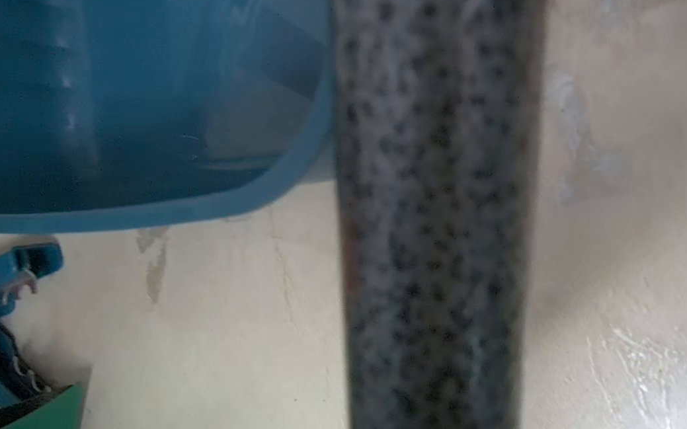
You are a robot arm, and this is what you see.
Question: How far from the camera would you say the point at (116, 367) is?
1) 487 millimeters
2) 216 millimeters
3) 732 millimeters
4) 324 millimeters
Answer: 4) 324 millimeters

Question: How far from the camera would you say the point at (221, 369) is?
1) 273 millimeters
2) 151 millimeters
Answer: 1) 273 millimeters

Question: How far from the camera would you say the point at (142, 218) is?
1) 113 millimeters
2) 175 millimeters
Answer: 2) 175 millimeters

